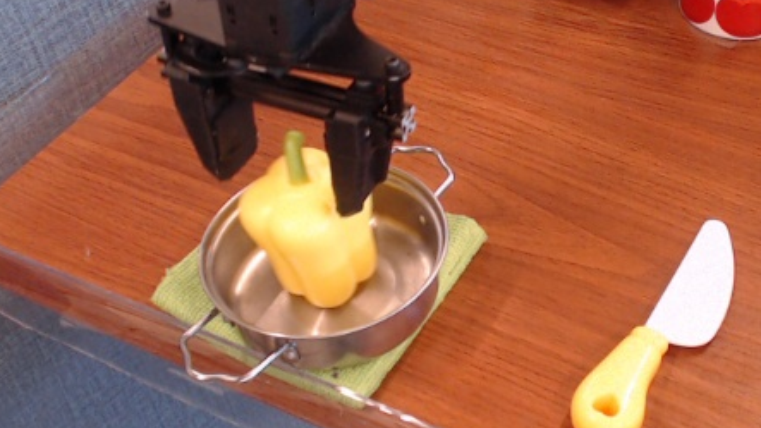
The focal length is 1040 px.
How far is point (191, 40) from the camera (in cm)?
38.4
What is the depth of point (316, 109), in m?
0.375
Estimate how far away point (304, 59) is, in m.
0.357
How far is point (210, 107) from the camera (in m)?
0.388
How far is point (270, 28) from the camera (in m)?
0.350
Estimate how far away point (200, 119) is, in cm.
38.8
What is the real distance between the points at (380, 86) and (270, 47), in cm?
3.9
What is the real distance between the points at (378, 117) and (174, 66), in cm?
7.9
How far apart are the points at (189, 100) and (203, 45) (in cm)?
2.1
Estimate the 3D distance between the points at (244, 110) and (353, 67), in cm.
7.8
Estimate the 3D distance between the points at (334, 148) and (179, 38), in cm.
7.4
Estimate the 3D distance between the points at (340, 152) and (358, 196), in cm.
2.2
